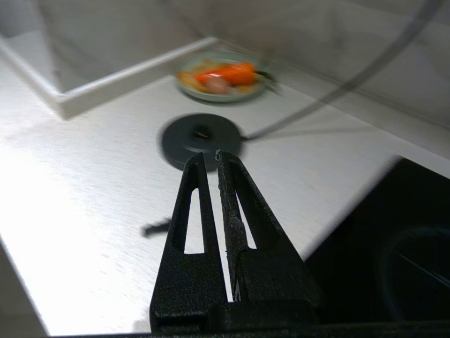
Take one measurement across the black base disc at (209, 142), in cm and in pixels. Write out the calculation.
Real size ≈ 13.6 cm
Endpoints: (160, 138), (242, 145)
Size in the image = sqrt((242 - 160)^2 + (145 - 138)^2) = 82 px
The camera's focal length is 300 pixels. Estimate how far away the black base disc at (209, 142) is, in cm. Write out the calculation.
Distance = focal length * real size / size in the image = 300 * 13.6 / 82 = 49.8 cm
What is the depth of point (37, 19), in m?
0.46
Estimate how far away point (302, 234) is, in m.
0.39
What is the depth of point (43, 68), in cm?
55.5
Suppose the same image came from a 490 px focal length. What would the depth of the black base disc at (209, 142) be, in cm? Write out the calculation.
Distance = focal length * real size / size in the image = 490 * 13.6 / 82 = 81.3 cm
